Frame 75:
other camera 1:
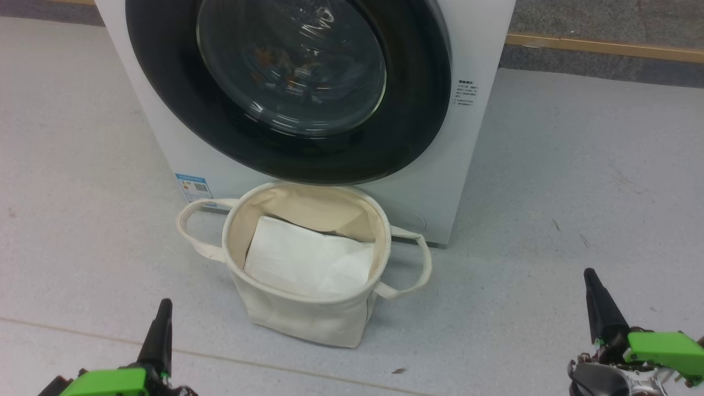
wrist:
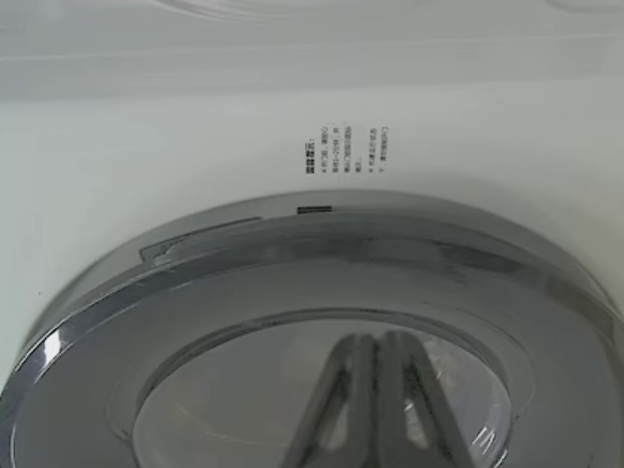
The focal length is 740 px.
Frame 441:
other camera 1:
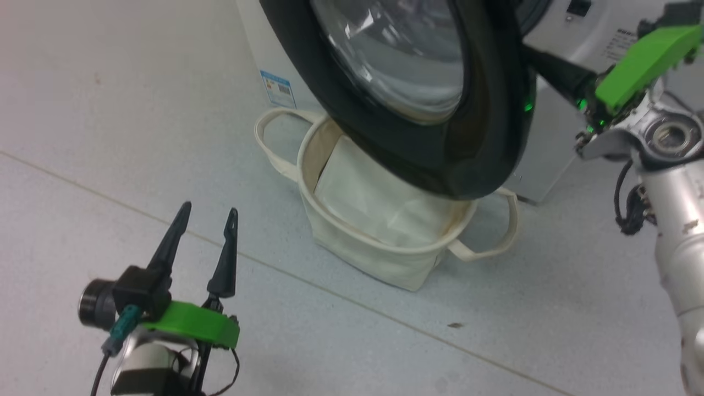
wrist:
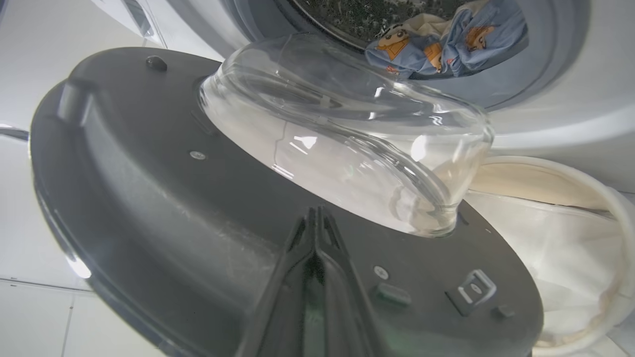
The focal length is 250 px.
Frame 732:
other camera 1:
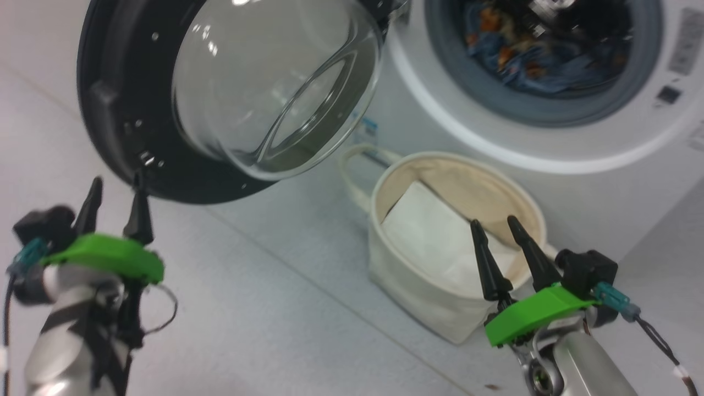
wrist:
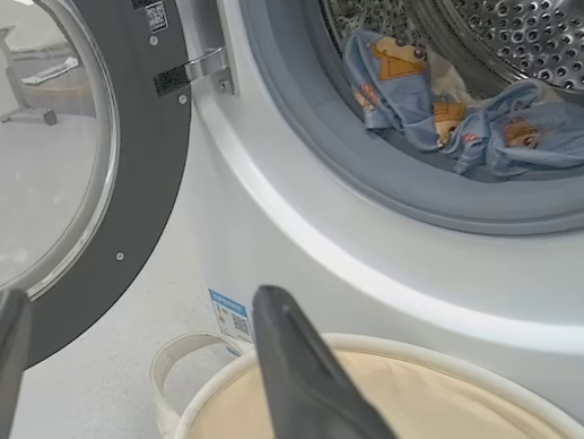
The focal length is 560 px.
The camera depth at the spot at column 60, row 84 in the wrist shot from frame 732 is 398 millimeters.
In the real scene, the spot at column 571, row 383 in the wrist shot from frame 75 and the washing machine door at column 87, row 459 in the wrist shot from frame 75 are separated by 359 millimeters, point to point.
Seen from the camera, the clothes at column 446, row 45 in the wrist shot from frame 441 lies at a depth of 350 millimeters.
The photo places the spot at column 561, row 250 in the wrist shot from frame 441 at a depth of 367 millimeters.
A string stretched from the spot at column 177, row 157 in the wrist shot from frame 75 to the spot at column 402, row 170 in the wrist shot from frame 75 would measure 126 millimeters.
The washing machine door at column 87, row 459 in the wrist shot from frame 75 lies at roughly 556 millimeters from the camera.
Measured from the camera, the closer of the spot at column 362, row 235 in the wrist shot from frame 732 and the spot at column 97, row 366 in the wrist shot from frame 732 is the spot at column 362, row 235 in the wrist shot from frame 732.
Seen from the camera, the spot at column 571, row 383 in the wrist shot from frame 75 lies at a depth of 508 millimeters.
